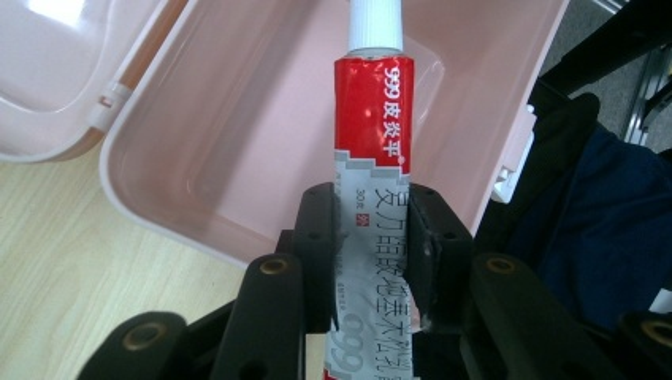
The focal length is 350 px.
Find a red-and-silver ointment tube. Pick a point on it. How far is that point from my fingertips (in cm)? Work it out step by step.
Where the fingertips would meet: pixel (365, 213), depth ≈ 11.4 cm
Red-and-silver ointment tube: pixel (366, 353), depth ≈ 9.6 cm
Forward = object depth − fingertip depth = 9.6 − 11.4 = -1.8 cm
Right of the fingertips ≈ -0.1 cm
Down from the fingertips ≈ 3.8 cm
Total distance = √(forward² + right² + down²) = √((-1.8)² + (-0.1)² + 3.8²) = 4.2 cm
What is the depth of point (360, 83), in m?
0.089
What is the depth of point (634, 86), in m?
1.268
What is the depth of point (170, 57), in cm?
14.8
